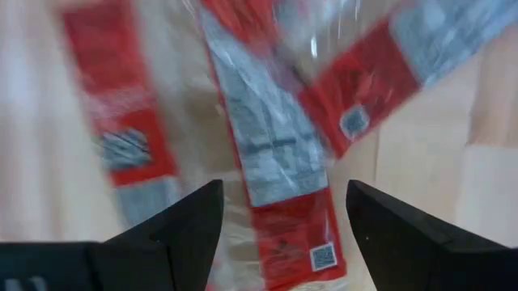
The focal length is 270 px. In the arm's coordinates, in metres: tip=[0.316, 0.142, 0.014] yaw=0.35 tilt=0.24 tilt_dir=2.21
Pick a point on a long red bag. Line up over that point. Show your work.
Long red bag: at (282, 211)
Going straight down, the gripper lands at: (287, 187)
Gap right in the image ≈ -0.002 m
Gap up in the image ≈ -0.011 m
Image right, in the arm's axes = (cos(yaw), sin(yaw)) = (cos(0.35), sin(0.35)) = (0.939, 0.343)
Image up, in the arm's axes = (-sin(yaw), cos(yaw)) = (-0.343, 0.939)
Move = gap right × image right + gap up × image up = -0.002 × (0.939, 0.343) + (-0.011) × (-0.343, 0.939) = (0.002, -0.011) m
Target = tip + move = (0.316, 0.142) + (0.002, -0.011) = (0.318, 0.131) m
Distance to move = √(0.002² + (-0.011)²) = 0.011 m
Lined up to begin with (within 0.02 m)? 0.011 < 0.02, so yes
